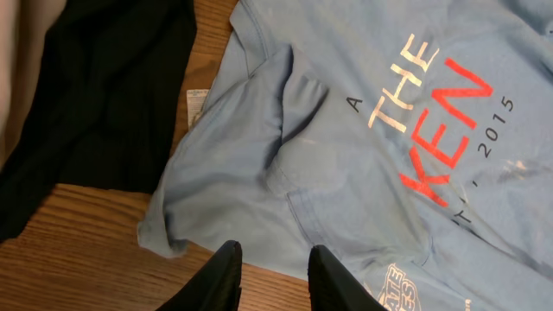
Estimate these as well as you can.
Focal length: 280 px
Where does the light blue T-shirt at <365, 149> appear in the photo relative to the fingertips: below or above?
above

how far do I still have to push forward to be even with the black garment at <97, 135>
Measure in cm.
~10.5 cm

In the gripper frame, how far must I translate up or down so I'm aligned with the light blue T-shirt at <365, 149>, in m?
0.029 m down

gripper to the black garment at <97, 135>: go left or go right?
left

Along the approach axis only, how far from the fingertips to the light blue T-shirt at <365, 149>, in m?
~0.148 m

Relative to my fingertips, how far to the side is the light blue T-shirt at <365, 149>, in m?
0.077 m to the right

